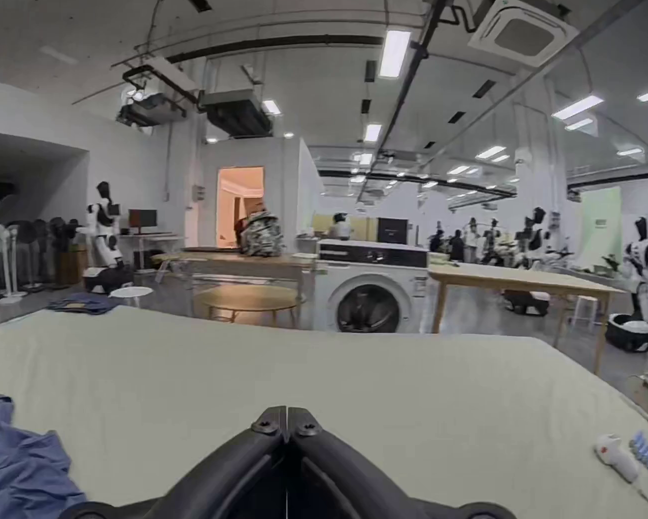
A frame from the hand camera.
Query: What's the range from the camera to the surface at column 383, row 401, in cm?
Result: 53.1 centimeters
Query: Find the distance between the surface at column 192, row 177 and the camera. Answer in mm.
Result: 5723 millimeters
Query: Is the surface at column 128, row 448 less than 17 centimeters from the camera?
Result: no
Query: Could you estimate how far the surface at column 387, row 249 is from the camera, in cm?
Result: 141.1 centimeters
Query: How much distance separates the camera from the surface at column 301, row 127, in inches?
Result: 343.9 inches
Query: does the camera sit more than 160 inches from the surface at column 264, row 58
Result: yes
